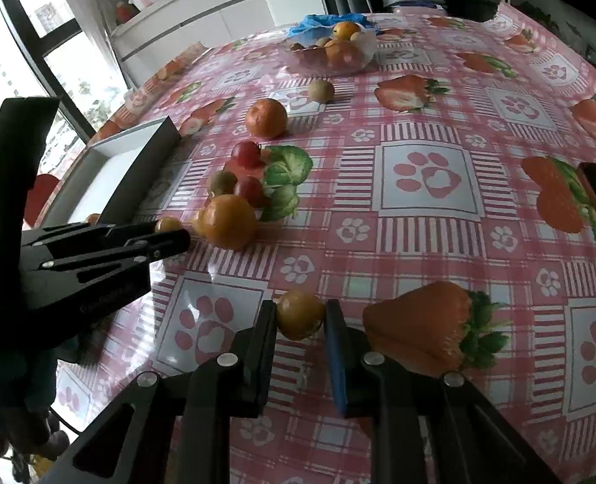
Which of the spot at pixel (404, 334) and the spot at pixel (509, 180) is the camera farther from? the spot at pixel (509, 180)
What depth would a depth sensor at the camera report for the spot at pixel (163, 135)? 26.4 cm
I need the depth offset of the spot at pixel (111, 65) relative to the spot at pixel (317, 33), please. 89.2 cm
